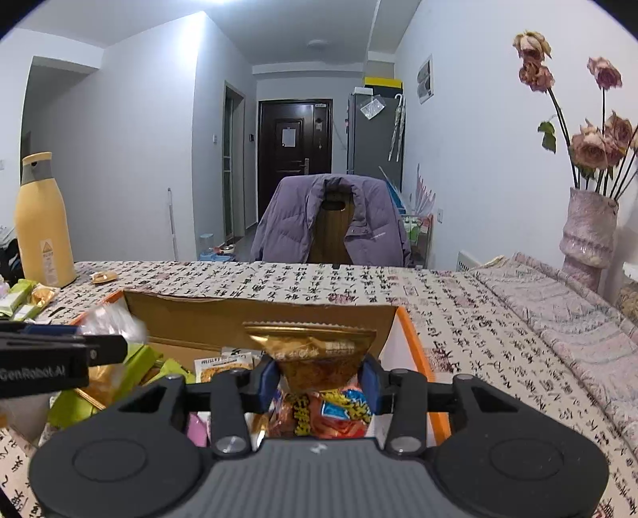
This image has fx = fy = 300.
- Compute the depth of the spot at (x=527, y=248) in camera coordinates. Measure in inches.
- Approximately 32.9 inches
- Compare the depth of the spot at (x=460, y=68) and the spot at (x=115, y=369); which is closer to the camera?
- The spot at (x=115, y=369)
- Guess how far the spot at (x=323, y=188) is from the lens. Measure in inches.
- Approximately 43.2 inches
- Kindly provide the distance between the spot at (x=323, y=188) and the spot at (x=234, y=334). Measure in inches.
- Approximately 35.5 inches
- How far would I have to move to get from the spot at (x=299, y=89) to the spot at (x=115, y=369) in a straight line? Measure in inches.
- Approximately 191.0 inches
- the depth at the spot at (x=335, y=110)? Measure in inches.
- Approximately 157.9 inches
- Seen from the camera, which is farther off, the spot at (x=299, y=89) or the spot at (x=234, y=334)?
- The spot at (x=299, y=89)
